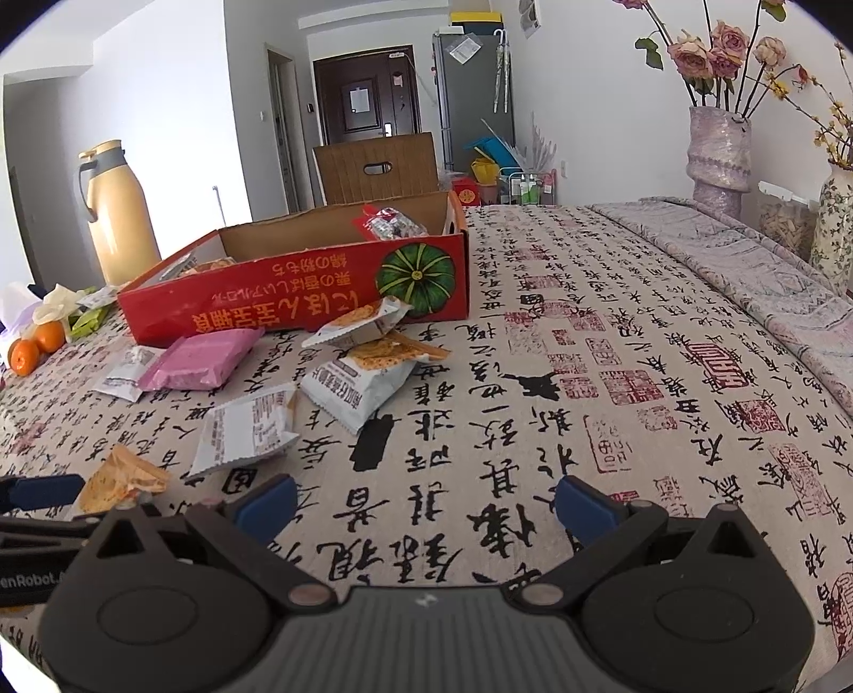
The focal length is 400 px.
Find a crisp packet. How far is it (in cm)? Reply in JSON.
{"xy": [351, 386], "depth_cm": 21.8}
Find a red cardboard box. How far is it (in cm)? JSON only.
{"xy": [303, 270], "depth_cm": 27.4}
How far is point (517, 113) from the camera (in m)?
2.30
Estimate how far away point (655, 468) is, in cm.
16.4
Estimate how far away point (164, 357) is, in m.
0.27
